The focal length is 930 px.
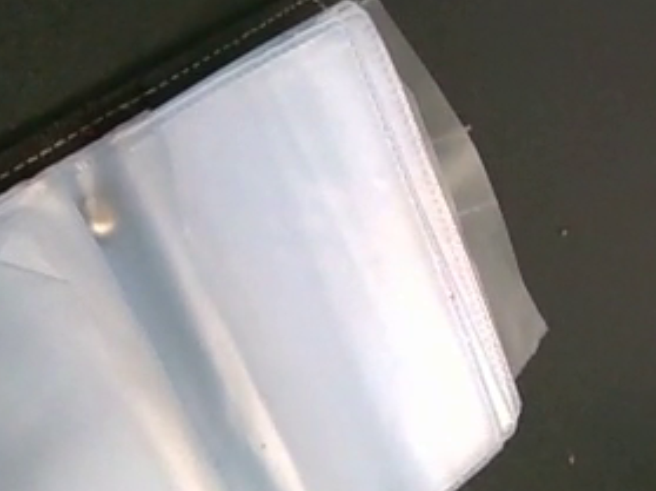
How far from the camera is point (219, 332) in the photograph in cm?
14.6

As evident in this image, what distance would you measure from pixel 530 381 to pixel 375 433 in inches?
3.22

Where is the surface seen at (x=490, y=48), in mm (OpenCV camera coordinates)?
(40, -50, 245)

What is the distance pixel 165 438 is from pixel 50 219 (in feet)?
0.12

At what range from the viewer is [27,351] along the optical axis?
0.400 ft

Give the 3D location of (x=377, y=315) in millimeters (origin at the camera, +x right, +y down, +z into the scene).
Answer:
(9, 13, 170)

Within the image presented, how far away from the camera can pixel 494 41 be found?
0.25 metres

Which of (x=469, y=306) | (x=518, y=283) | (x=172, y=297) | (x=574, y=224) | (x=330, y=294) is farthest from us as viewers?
(x=574, y=224)

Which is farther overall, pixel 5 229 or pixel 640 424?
pixel 640 424

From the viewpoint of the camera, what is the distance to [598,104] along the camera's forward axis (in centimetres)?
28.6

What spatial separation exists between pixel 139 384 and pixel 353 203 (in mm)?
53

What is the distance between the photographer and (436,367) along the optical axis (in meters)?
0.18

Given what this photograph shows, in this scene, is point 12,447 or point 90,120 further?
point 90,120

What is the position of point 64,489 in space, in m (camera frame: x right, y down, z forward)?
(-0.037, 0.034, 0.124)

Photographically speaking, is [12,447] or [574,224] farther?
[574,224]

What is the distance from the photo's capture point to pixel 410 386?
6.89 inches

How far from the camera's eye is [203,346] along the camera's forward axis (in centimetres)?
14.4

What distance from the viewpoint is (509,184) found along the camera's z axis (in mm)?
243

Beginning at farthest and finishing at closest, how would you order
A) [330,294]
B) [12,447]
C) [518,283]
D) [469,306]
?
[518,283], [469,306], [330,294], [12,447]

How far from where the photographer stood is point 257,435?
0.491 ft

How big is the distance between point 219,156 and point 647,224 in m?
0.19

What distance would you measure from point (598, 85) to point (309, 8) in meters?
0.13

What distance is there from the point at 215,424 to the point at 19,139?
54 millimetres
